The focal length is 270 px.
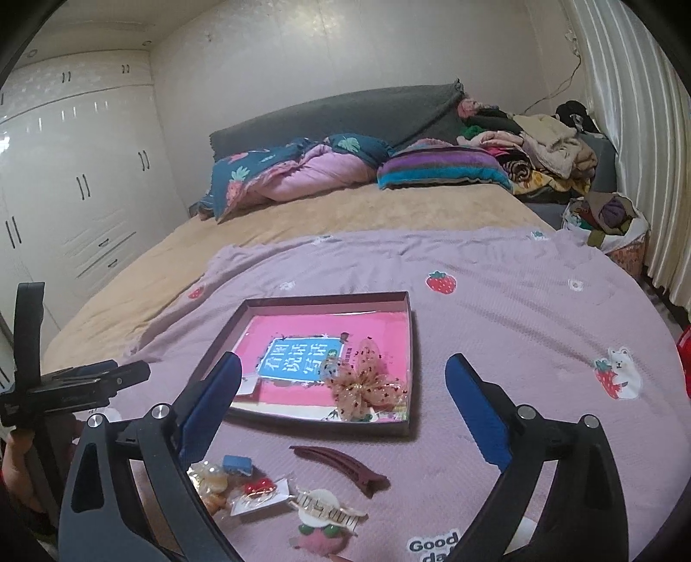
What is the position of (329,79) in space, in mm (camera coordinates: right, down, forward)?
(-109, -1683, 1704)

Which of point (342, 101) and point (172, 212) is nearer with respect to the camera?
point (342, 101)

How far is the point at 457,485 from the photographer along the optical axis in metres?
0.18

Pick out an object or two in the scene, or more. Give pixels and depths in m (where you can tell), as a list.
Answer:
- shallow purple-walled cardboard box (328,298): 0.452 m
- lilac strawberry-print blanket (518,311): 0.353 m
- long maroon alligator hair clip (341,469): 0.228 m
- pink pompom (318,542)

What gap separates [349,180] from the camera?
128.3cm

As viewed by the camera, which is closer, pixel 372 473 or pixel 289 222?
pixel 372 473

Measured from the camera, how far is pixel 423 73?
5.053 feet

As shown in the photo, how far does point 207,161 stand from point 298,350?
2621 mm

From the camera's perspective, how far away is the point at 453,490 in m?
0.18

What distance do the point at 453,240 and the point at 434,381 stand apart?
40.3 centimetres

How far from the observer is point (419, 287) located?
18.64 inches

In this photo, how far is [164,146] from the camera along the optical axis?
6.991 feet

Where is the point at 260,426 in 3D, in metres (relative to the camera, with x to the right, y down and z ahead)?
(-0.104, 0.180, 0.288)

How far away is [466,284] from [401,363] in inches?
8.36

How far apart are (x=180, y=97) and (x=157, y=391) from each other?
292.1cm

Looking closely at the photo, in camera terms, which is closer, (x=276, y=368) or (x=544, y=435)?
(x=544, y=435)

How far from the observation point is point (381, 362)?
32.1 cm

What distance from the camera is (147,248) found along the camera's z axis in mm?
2067
